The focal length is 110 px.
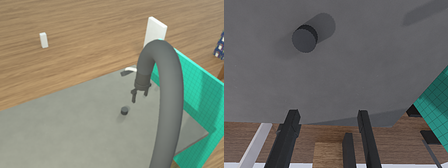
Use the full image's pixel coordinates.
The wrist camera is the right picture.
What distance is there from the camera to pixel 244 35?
19.8 cm

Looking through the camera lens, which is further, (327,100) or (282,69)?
(327,100)

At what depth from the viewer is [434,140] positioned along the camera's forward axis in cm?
199.8

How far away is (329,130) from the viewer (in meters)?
2.093

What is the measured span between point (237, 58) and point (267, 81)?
76 millimetres

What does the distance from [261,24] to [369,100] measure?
0.315m

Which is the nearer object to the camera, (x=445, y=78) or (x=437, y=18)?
(x=437, y=18)

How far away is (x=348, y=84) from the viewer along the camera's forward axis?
0.925 feet

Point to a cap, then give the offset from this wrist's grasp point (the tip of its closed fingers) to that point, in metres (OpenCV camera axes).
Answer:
(305, 38), offset (-0.042, -0.113, 0.041)

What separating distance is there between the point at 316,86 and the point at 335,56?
0.099 meters

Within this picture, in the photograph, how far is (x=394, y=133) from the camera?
7.326 ft

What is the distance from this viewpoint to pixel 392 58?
0.232 meters

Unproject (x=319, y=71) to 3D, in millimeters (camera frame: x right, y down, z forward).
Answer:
(-40, -30, 253)

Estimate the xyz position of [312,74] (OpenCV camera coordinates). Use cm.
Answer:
(-5.7, -2.4, 25.8)

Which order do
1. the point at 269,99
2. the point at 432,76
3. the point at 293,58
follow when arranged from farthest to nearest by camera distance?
the point at 269,99, the point at 432,76, the point at 293,58

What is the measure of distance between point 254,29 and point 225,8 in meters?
0.043

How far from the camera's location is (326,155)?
2.284 metres

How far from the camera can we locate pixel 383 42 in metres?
0.210
